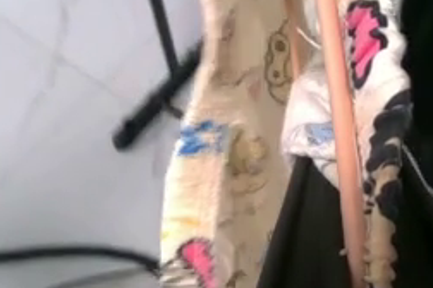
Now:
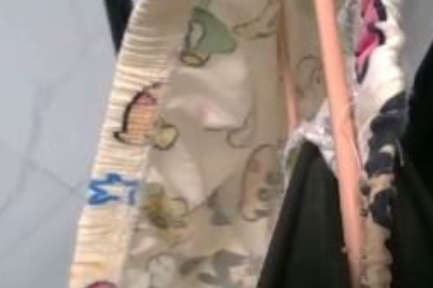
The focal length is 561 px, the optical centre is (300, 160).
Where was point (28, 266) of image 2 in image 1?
[61, 156]
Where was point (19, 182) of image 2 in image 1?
[50, 76]
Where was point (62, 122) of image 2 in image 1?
[89, 17]
